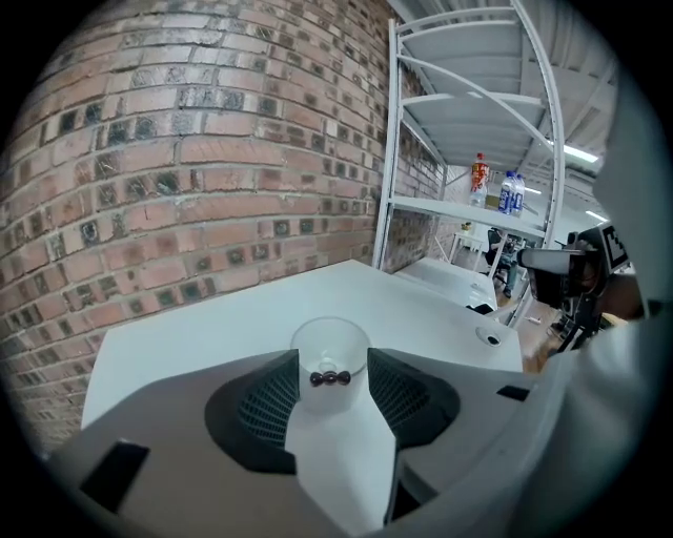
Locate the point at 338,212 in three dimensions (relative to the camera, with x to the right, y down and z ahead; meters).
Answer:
(0.003, -0.187, 0.526)

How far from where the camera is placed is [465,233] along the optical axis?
9.157 feet

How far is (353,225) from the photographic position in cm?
60.1

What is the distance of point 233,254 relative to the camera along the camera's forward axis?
0.343 m

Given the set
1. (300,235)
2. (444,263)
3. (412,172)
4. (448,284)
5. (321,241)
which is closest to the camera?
(300,235)

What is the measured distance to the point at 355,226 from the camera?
0.611 m

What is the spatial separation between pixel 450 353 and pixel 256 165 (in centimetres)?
56.4

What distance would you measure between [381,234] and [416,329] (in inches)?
17.46

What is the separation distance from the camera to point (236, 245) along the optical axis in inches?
13.39

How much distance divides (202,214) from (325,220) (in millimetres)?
342

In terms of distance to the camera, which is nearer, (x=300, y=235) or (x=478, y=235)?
(x=300, y=235)

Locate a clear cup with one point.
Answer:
(330, 344)

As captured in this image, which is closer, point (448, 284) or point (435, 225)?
point (448, 284)

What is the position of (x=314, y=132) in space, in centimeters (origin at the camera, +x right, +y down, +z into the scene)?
(-6.2, -37.6, 36.4)

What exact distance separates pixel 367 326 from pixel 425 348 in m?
0.118

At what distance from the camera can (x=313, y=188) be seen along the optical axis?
432 mm

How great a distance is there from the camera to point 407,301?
1.295 ft

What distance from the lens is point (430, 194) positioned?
108.5cm
